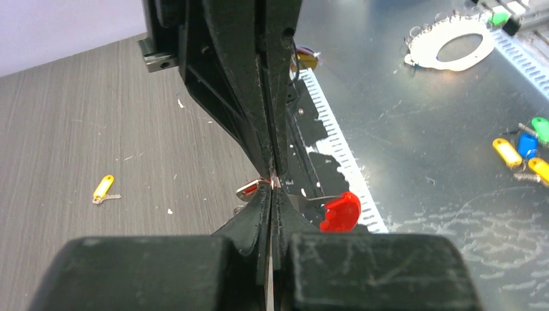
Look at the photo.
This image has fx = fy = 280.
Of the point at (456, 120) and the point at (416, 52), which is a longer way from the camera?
That would be the point at (416, 52).

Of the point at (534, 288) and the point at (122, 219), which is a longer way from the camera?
That would be the point at (122, 219).

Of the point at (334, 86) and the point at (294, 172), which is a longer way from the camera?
That would be the point at (334, 86).

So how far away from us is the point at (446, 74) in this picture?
Around 510 mm.

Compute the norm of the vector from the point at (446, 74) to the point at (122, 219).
The distance is about 633 mm.

